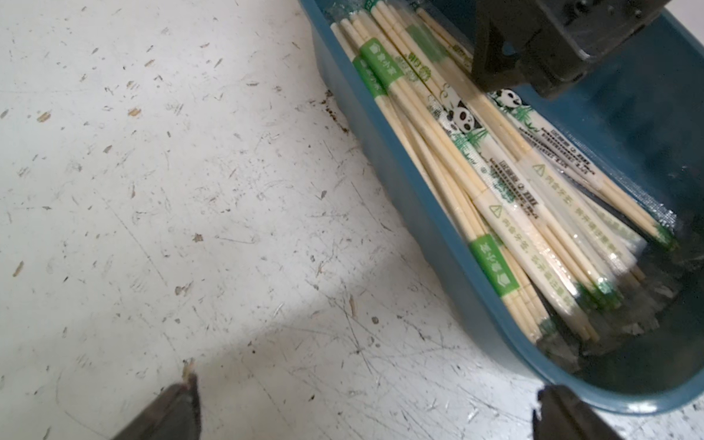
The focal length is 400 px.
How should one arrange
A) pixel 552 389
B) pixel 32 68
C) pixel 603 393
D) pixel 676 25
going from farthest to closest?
1. pixel 32 68
2. pixel 676 25
3. pixel 603 393
4. pixel 552 389

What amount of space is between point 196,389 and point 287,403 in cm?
3.9

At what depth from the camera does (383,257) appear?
0.202 metres

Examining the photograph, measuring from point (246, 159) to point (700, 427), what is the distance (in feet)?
0.827

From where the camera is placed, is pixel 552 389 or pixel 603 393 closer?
pixel 552 389

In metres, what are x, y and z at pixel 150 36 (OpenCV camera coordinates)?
(-0.122, -0.106, 0.238)

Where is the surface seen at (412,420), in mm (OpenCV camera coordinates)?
(27, 81, 180)

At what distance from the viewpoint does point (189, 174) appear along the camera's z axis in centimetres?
21.1

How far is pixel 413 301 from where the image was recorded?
196 mm

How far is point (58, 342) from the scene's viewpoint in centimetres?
18.3

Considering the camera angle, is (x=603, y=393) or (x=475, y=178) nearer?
(x=603, y=393)

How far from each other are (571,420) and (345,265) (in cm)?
12.7

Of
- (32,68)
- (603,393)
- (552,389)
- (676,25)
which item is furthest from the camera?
(32,68)

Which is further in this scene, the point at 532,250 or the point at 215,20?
the point at 215,20

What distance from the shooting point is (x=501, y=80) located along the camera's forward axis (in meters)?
0.198

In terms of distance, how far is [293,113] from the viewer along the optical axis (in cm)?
22.6

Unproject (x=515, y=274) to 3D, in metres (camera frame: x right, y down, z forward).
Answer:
(0.082, 0.025, 0.198)

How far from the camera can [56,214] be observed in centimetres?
20.0

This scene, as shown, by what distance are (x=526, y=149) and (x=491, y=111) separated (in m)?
0.027

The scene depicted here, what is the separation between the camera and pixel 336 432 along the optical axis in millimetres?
177

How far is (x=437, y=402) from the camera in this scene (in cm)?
18.3

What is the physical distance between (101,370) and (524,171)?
0.707 ft

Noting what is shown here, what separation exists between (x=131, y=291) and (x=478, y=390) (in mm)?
164
